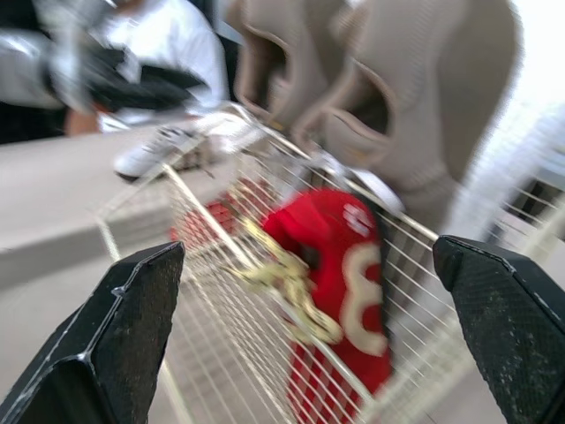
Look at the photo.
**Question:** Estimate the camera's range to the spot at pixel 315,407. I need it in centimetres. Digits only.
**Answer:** 21.2

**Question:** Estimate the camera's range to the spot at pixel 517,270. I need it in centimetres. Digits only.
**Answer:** 7.1

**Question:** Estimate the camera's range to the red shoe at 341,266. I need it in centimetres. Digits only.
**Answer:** 17.1

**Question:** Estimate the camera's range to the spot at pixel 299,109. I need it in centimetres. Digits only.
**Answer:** 23.9

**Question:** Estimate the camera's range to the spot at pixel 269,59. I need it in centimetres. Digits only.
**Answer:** 26.9

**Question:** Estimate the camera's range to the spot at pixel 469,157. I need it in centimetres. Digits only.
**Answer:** 15.9

